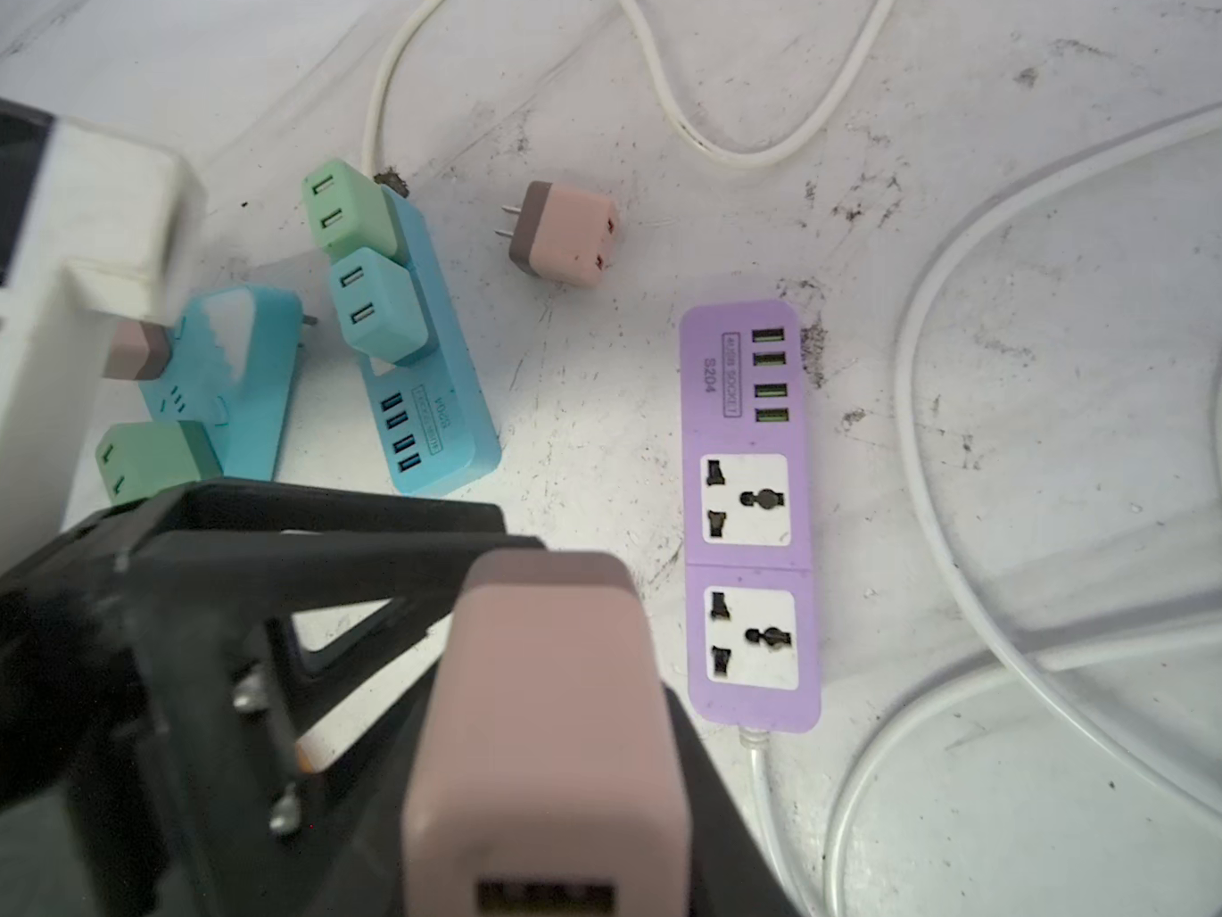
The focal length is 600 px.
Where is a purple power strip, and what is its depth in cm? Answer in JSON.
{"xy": [751, 629], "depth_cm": 23.6}
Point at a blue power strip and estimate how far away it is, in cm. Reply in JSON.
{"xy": [222, 387], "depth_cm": 33.5}
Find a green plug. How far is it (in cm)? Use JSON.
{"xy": [151, 458], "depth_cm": 30.6}
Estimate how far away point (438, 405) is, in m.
0.30
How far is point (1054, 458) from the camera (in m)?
0.24
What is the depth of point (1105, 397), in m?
0.23
